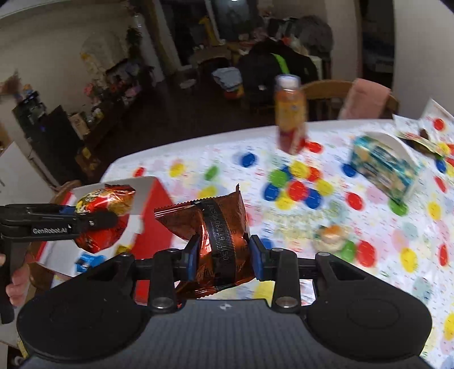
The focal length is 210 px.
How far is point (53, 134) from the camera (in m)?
1.621
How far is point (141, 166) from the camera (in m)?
0.605
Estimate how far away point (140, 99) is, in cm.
357.2
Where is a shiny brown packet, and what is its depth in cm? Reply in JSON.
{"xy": [224, 265], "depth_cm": 12.3}
